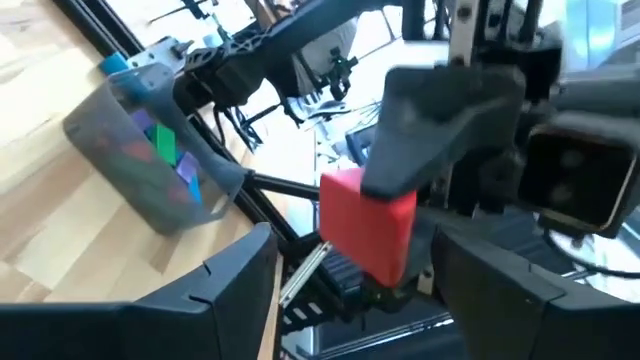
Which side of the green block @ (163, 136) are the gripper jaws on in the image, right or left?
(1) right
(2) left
1
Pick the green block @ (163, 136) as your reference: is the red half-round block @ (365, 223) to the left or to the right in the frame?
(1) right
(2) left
1
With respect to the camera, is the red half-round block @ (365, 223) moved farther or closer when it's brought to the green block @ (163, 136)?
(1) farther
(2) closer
1
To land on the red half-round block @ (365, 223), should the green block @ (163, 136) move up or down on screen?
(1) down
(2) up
1
